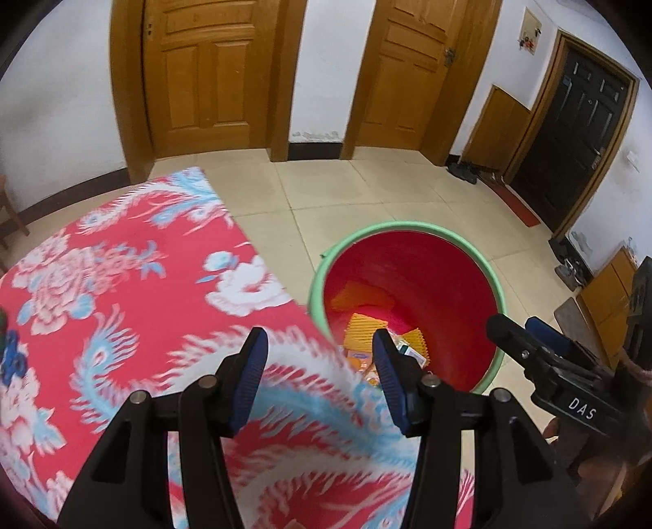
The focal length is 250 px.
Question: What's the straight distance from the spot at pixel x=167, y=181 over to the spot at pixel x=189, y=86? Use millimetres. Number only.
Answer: 1319

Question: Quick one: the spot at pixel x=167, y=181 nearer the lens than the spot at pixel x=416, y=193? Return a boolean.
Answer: true

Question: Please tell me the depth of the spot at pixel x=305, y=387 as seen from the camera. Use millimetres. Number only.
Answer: 160

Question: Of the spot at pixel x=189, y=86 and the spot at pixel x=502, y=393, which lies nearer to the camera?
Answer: spot at pixel x=502, y=393

